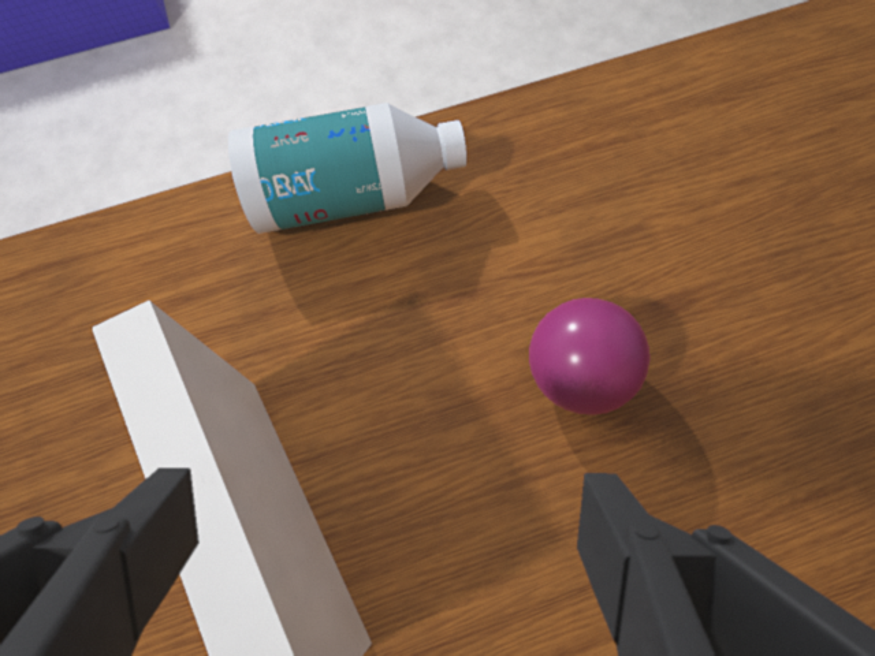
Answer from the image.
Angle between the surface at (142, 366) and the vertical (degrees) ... 90 degrees
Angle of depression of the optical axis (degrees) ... 69 degrees
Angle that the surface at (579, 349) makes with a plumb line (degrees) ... 66 degrees
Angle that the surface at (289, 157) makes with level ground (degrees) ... 21 degrees
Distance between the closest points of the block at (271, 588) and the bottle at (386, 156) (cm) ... 9.5 cm
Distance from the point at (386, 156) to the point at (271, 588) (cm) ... 24.5 cm
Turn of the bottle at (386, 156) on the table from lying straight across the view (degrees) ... 12 degrees
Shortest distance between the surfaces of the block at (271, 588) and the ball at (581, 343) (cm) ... 14.7 cm
